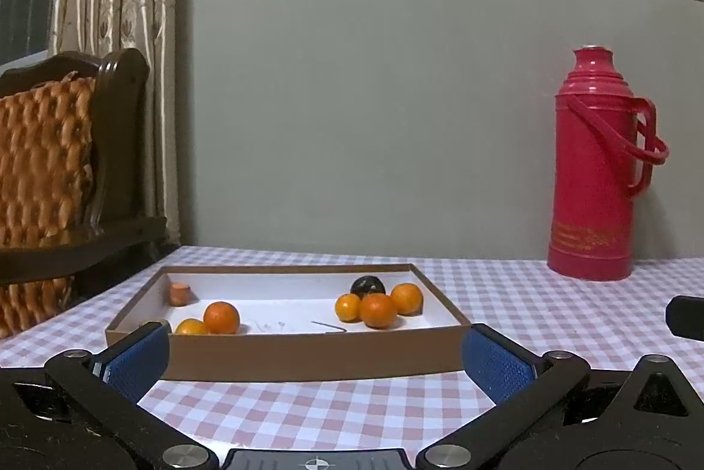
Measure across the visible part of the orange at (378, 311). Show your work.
Actual size: about 4.1 cm
Opposite edges: (360, 309), (397, 313)
Size in pixels = sqrt((397 - 360)^2 + (313 - 309)^2) = 37 px
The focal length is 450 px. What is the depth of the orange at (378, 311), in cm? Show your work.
Depth = focal length * actual size / size in pixels = 450 * 4.1 / 37 = 49.9 cm
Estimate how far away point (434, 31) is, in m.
0.756
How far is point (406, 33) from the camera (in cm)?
77.0
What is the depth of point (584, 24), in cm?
68.0
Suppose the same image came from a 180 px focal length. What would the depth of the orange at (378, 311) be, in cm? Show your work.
Depth = focal length * actual size / size in pixels = 180 * 4.1 / 37 = 19.9 cm
